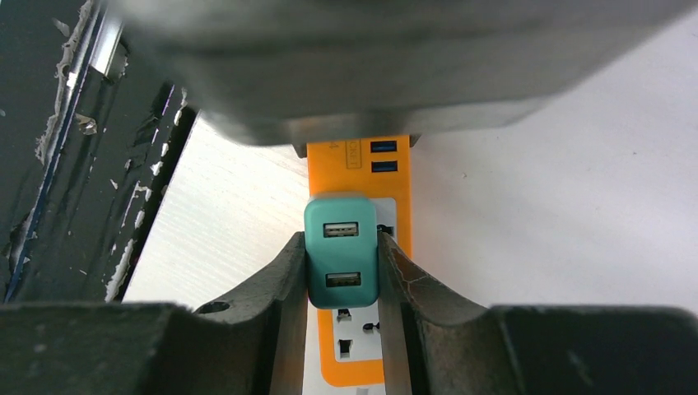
[request] What's the straight distance from the socket strip at pixel (395,177) over to the teal plug at pixel (342,247), in centimeters?
[reply] about 5.1 centimetres
[request] Depth comparison between the teal plug at pixel (342,247) and the socket strip at pixel (395,177): which is farther?
[reply] the socket strip
[request] i need the depth for the spot at (627,69)
I need it in centimeters.
[reply] about 18.5 centimetres
[request] What is the distance between the camera and the spot at (561,120), in centimeters?
[reply] about 19.1 centimetres
[request] At what distance from the camera does the spot at (167,156) appear, in centimeters?
[reply] about 20.8 centimetres
[request] I'm checking: the spot at (329,283) further than 5 centimetres from the camera? Return a boolean.
[reply] true
[request] what depth is the spot at (171,127) at
I need it in centimeters.
[reply] about 20.4 centimetres
